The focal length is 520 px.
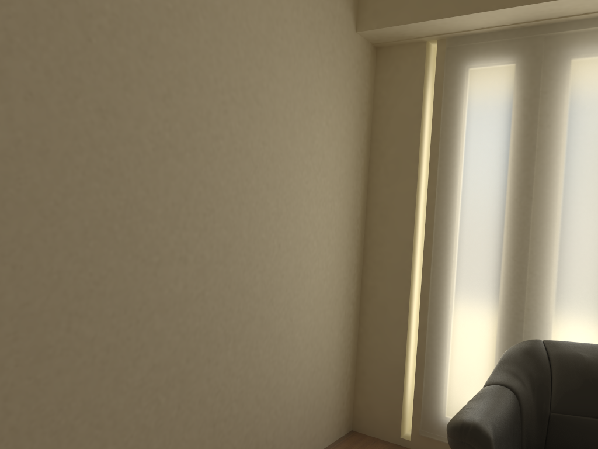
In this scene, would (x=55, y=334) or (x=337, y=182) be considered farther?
(x=337, y=182)

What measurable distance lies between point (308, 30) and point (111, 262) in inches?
66.0

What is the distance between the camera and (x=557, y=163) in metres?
2.85

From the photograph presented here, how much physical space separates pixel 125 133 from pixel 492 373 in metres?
2.11

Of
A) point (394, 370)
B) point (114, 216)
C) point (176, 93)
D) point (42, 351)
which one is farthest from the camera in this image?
point (394, 370)

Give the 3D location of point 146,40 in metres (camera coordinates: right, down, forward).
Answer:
(-0.56, -0.68, 1.91)

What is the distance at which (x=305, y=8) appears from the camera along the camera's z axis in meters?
2.75

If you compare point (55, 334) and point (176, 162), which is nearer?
point (55, 334)

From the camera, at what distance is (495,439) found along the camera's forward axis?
6.78ft

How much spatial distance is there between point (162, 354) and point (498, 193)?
2.07 metres

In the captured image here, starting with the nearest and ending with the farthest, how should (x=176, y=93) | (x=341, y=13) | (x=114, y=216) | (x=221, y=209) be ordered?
(x=114, y=216) → (x=176, y=93) → (x=221, y=209) → (x=341, y=13)

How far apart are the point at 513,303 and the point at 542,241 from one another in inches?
15.4

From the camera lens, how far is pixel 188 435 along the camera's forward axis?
2218 mm

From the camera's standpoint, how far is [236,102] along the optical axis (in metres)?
2.35

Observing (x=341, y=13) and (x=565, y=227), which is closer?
(x=565, y=227)

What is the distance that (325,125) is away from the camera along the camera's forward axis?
300 cm

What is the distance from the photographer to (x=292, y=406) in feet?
9.49

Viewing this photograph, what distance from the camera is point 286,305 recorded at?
2.78 meters

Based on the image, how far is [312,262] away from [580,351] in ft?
4.67

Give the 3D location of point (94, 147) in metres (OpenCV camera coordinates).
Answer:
(-0.69, -0.26, 1.76)

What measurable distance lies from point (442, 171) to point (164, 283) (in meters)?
1.91

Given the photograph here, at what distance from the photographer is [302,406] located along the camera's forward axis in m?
2.98

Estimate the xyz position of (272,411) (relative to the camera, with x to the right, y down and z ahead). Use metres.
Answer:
(-0.14, 0.98, 2.73)
